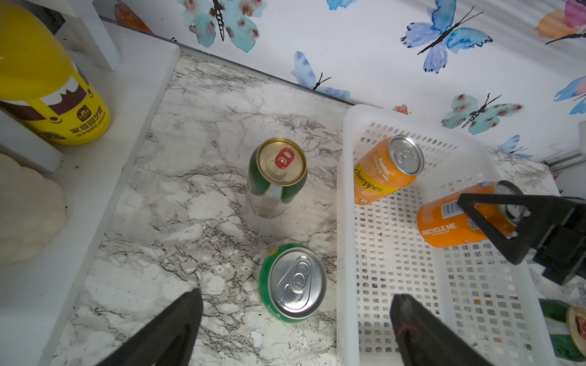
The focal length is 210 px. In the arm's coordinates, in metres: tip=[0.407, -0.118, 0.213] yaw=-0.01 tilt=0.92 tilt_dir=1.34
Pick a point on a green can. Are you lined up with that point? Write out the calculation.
Green can: at (291, 281)
Spot straight below the gripper: (266, 295)
Offset right in the image ≈ 0.021 m
Offset up in the image ≈ 0.010 m
Image right, in the arm's axes = (cos(yaw), sin(yaw)) = (cos(-0.01), sin(-0.01)) = (1.000, -0.010)
Image up, in the arm's axes = (-sin(yaw), cos(yaw)) = (0.010, 1.000)
Move = offset right × image right + offset up × image up = 0.021 × (1.000, -0.010) + 0.010 × (0.010, 1.000) = (0.021, 0.010) m
Goal = tip + move = (0.407, -0.118) + (0.021, 0.010) = (0.428, -0.108) m
Length of the move = √(0.021² + 0.010²) = 0.023 m
Lined up (within 0.02 m)? 0.023 ≥ 0.02, so no
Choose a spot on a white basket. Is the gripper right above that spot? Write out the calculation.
White basket: at (479, 292)
Spot straight below the gripper: (266, 295)
Offset right in the image ≈ 0.317 m
Offset up in the image ≈ -0.003 m
Image right, in the arm's axes = (cos(yaw), sin(yaw)) = (cos(-0.01), sin(-0.01)) = (1.000, -0.010)
Image up, in the arm's axes = (-sin(yaw), cos(yaw)) = (0.010, 1.000)
Move = offset right × image right + offset up × image up = 0.317 × (1.000, -0.010) + (-0.003) × (0.010, 1.000) = (0.317, -0.006) m
Goal = tip + move = (0.407, -0.118) + (0.317, -0.006) = (0.724, -0.124) m
Length of the move = √(0.317² + (-0.006)²) = 0.317 m
Lined up (within 0.02 m)? 0.317 ≥ 0.02, so no
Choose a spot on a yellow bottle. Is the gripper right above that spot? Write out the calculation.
Yellow bottle: at (53, 102)
Spot straight below the gripper: (266, 295)
Offset right in the image ≈ -0.214 m
Offset up in the image ≈ 0.160 m
Image right, in the arm's axes = (cos(yaw), sin(yaw)) = (cos(-0.01), sin(-0.01)) = (1.000, -0.010)
Image up, in the arm's axes = (-sin(yaw), cos(yaw)) = (0.010, 1.000)
Move = offset right × image right + offset up × image up = -0.214 × (1.000, -0.010) + 0.160 × (0.010, 1.000) = (-0.212, 0.162) m
Goal = tip + move = (0.407, -0.118) + (-0.212, 0.162) = (0.195, 0.044) m
Length of the move = √((-0.212)² + 0.162²) = 0.267 m
Lined up (within 0.02 m)? 0.267 ≥ 0.02, so no
